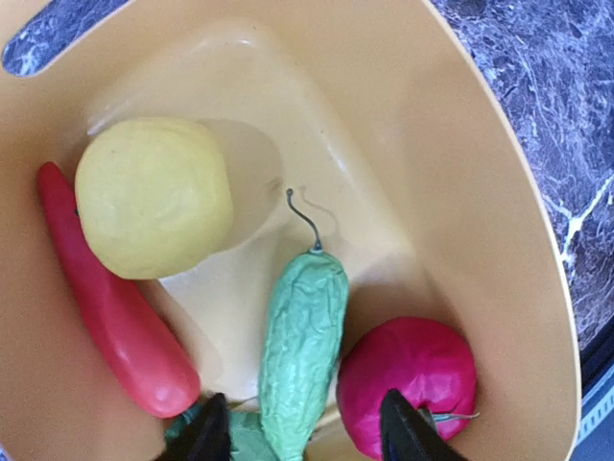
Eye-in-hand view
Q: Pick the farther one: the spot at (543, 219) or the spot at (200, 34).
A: The spot at (200, 34).
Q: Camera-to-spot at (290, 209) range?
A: 18.5 centimetres.
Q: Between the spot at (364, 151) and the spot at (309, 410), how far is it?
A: 13.9 centimetres.
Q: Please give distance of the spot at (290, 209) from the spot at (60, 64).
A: 15.4 centimetres.
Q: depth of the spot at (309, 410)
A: 15.5 centimetres.
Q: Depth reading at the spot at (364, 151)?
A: 16.8 centimetres.
